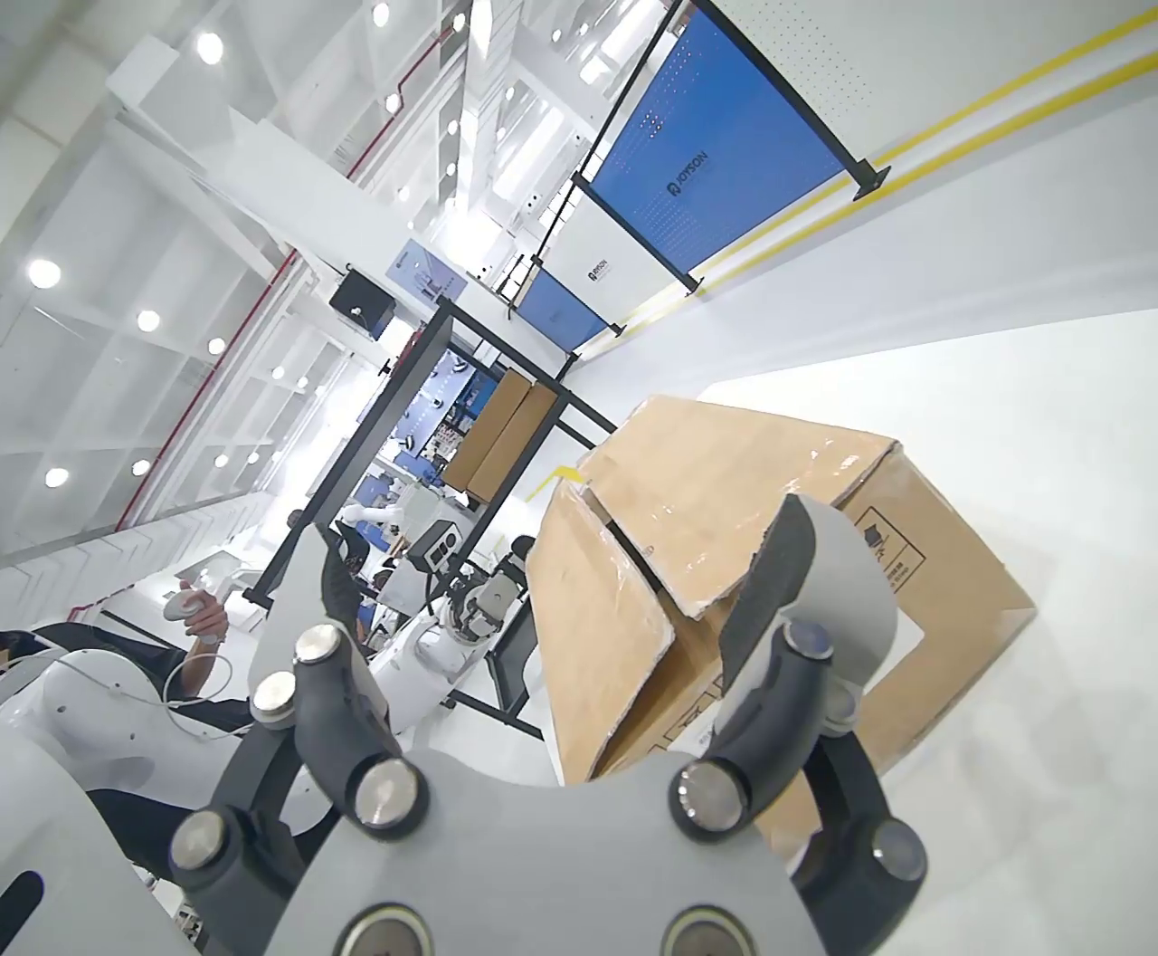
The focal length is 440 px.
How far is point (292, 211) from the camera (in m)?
3.352
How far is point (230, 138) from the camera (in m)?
3.163
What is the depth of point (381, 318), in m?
3.588
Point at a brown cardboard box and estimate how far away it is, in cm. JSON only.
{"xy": [512, 389], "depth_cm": 97.0}
